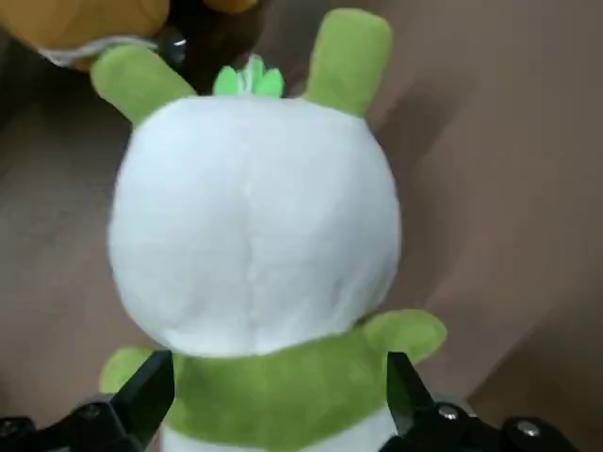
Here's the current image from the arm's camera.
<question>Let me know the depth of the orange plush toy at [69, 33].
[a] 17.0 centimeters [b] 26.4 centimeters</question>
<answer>[a] 17.0 centimeters</answer>
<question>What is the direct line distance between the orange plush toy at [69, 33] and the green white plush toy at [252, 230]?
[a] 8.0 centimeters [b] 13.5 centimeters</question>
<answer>[b] 13.5 centimeters</answer>
